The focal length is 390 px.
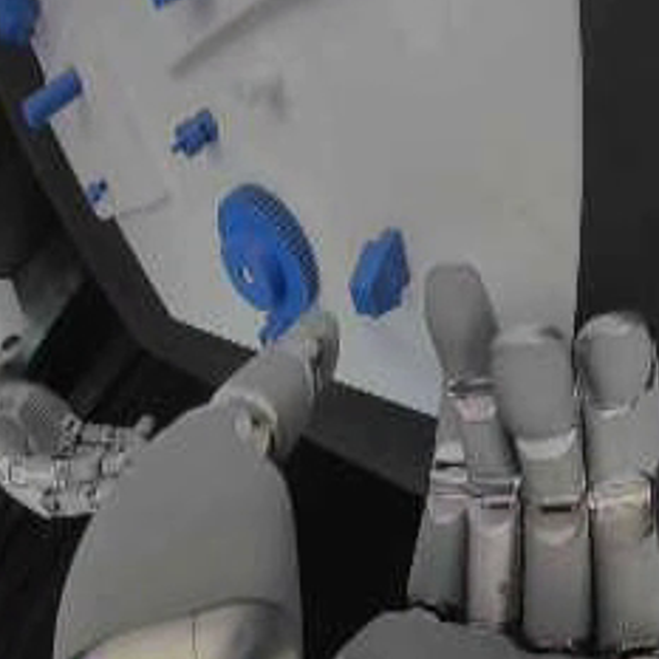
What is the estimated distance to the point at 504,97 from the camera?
87 mm

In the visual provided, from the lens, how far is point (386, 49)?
0.101 metres

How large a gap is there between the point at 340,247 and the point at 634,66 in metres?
0.119

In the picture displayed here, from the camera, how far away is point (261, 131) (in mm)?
151

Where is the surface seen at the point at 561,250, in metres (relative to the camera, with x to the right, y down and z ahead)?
(0.067, -0.021, 0.098)

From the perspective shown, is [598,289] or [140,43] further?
[140,43]

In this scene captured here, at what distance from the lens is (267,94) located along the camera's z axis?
13.1 centimetres

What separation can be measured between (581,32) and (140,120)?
0.216 metres

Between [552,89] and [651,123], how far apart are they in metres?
0.026

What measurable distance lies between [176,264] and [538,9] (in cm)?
27.9

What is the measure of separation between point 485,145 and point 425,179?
2.3 centimetres

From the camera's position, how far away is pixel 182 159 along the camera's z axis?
20.0 centimetres

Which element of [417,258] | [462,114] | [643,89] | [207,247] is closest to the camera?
[643,89]

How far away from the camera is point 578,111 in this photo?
0.076m

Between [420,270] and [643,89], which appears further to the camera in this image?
[420,270]

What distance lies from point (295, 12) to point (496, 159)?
74 millimetres

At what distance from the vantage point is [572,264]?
0.097 meters

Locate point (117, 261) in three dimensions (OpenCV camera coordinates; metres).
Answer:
(-0.270, -0.074, 0.452)

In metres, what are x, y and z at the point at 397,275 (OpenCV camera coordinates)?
(0.024, -0.016, 0.136)

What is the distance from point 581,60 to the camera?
0.233 ft

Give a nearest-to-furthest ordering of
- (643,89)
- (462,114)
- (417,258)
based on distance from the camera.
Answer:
(643,89)
(462,114)
(417,258)

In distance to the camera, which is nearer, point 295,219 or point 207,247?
point 295,219

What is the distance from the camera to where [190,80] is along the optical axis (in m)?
0.159
